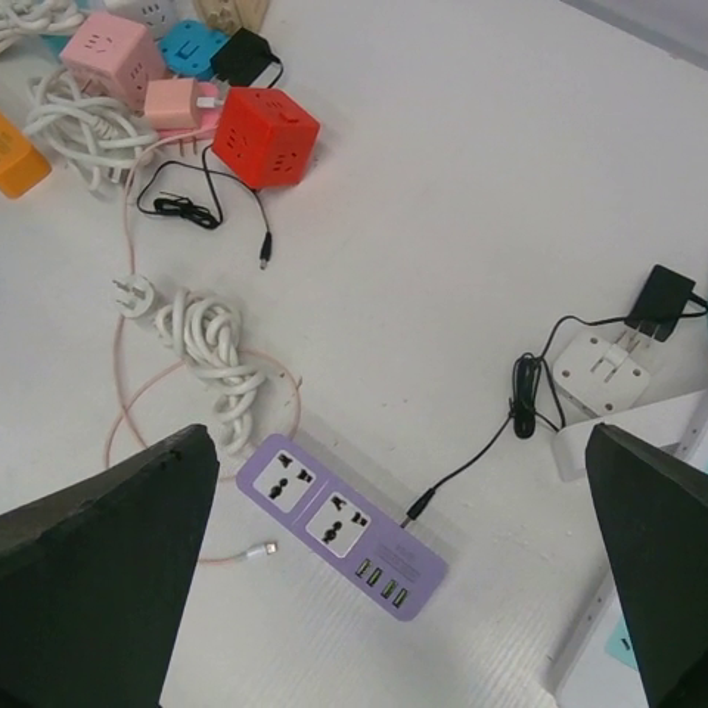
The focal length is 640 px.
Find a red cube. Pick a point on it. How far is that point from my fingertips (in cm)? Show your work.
Where the fingertips would meet: pixel (404, 436), depth ≈ 14.9 cm
Red cube: pixel (267, 129), depth ≈ 49.3 cm
Ahead = object depth − fingertip depth = 49.3 − 14.9 = 34.4 cm
Right of the fingertips ≈ -10.9 cm
Down from the fingertips ≈ -19.7 cm
Total distance = √(ahead² + right² + down²) = √(34.4² + (-10.9)² + (-19.7)²) = 41.1 cm
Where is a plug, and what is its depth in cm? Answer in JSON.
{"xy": [136, 294], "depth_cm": 48.1}
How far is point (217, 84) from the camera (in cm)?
60.5
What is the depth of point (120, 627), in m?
0.10
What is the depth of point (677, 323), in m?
0.51
